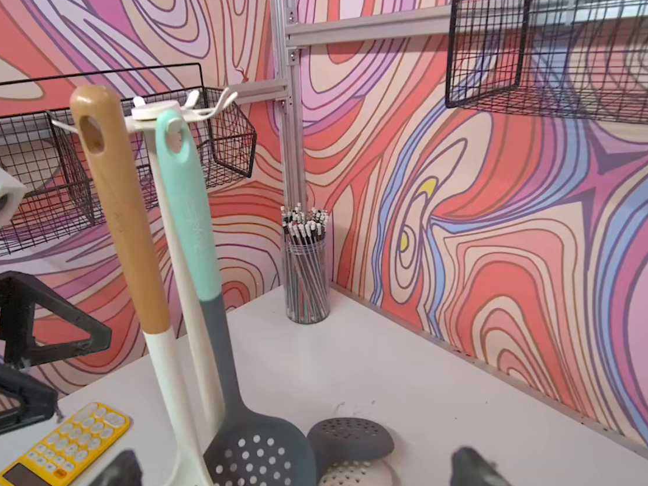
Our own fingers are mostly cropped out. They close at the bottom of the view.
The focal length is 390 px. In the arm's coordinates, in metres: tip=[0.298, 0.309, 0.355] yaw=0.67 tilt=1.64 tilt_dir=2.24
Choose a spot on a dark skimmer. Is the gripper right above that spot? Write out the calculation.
Dark skimmer: pixel (257, 469)
Spot straight below the gripper: below the picture
Gap right in the picture: about -0.040 m
Gap up in the picture: about 0.167 m
Picture right, in the arm's axes = (cos(yaw), sin(yaw)) = (cos(0.67), sin(0.67)) = (0.784, 0.621)
Picture up, in the arm's axes = (-sin(yaw), cos(yaw)) = (-0.621, 0.784)
Move = gap right * picture right + gap up * picture up = -0.040 * (0.784, 0.621) + 0.167 * (-0.621, 0.784) = (-0.135, 0.106) m
Goal = tip + move = (0.298, 0.309) + (-0.135, 0.106) = (0.163, 0.415) m
Length of the move = sqrt((-0.135)^2 + 0.106^2) = 0.172 m
Lined up (within 0.02 m)? 0.172 >= 0.02, so no
